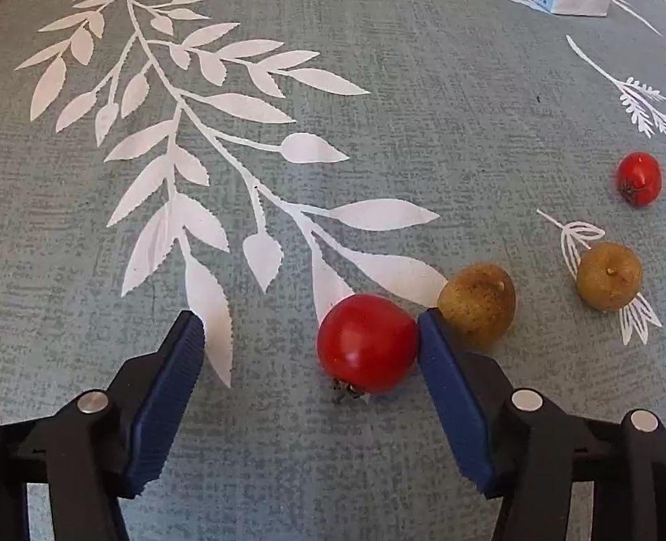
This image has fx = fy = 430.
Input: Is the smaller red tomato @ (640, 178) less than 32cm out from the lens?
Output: yep
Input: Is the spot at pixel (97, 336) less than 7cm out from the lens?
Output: nope
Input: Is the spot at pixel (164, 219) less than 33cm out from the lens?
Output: yep
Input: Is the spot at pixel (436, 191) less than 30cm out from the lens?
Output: yep
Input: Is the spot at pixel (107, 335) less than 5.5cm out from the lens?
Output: nope
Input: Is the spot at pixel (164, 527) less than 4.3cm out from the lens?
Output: nope
